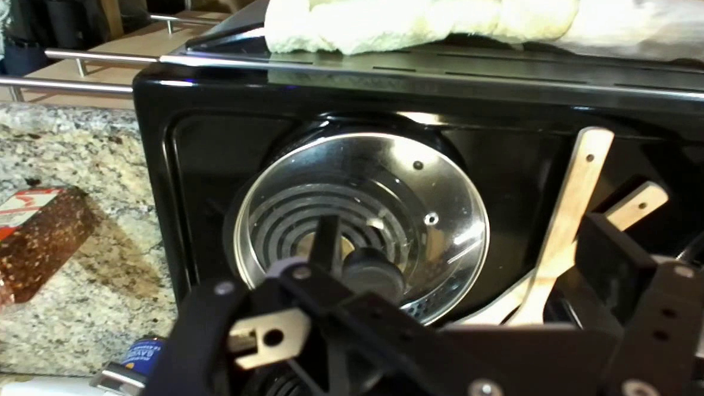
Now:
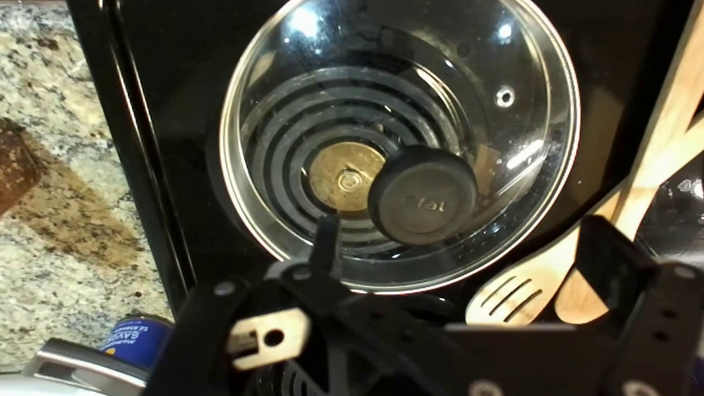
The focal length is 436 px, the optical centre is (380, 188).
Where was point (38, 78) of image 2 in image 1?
[104, 161]
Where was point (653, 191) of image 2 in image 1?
[553, 280]
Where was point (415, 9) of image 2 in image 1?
[375, 155]
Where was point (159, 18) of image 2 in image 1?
[201, 144]
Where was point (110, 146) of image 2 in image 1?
[150, 210]
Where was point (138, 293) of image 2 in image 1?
[155, 319]
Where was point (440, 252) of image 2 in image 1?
hidden
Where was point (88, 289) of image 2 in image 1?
[116, 313]
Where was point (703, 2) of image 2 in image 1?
[574, 162]
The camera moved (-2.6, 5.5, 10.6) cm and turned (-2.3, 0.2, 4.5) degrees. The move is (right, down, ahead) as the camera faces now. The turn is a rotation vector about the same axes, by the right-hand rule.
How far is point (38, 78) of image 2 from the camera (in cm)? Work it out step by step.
Same point in image 1: (104, 161)
Lens distortion: small
With the camera's turn undone = (104, 161) rotated by (2.3, -0.2, -4.5) degrees = (99, 165)
Shift in y = 165 − 78 = 87 px
Pixels from centre = 165 − 188 = -23 px
Depth = (focal length × move down − pixels from centre × move ahead) ÷ shift = (436 × 5.5 − (-23) × 10.6) ÷ 87 = (2398 − (-243.8)) ÷ 87 = 2641.8 ÷ 87 = 30.4 cm
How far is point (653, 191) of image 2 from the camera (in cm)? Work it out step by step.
Same point in image 1: (553, 280)
Lens distortion: small
With the camera's turn undone = (553, 280) rotated by (2.3, -0.2, -4.5) degrees = (556, 248)
Shift in x = 556 − 653 = -97 px
Pixels from centre = 556 − 380 = 176 px
Depth = (focal length × move right − pixels from centre × move ahead) ÷ shift = (436 × (-2.6) − 176 × 10.6) ÷ (-97) = (-1133.6 − 1865.6) ÷ (-97) = -2999.2 ÷ (-97) = 30.9 cm
